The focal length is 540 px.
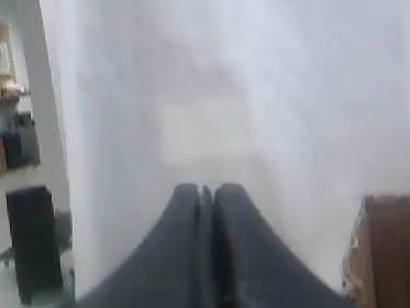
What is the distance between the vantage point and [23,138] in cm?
358.6

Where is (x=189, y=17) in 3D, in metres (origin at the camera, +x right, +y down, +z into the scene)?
(-0.018, -0.160, 0.620)

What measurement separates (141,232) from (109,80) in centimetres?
18.5

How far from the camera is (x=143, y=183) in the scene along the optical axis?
2.136ft

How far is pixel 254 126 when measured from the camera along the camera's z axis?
0.651m

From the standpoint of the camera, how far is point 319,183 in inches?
26.30

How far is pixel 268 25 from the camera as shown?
24.89 inches

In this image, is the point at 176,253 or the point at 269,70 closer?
the point at 176,253

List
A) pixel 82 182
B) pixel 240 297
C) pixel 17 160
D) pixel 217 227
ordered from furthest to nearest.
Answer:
pixel 17 160, pixel 82 182, pixel 217 227, pixel 240 297

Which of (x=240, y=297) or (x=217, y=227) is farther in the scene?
(x=217, y=227)

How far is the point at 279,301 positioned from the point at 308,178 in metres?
0.606

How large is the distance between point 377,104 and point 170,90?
9.92 inches

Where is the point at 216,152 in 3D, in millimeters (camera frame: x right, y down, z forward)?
(13, -2, 654)

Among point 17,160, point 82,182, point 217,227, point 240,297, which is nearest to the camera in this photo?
point 240,297

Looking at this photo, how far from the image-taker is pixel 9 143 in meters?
3.489

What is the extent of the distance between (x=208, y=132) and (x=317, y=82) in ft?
0.476

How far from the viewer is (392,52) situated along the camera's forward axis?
643 mm

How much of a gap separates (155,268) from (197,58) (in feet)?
1.843

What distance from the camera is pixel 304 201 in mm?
672

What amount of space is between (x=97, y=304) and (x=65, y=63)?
56.2cm

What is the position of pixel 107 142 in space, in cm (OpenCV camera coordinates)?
(-11.3, -1.4, 63.2)

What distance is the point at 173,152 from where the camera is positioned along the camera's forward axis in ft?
2.130
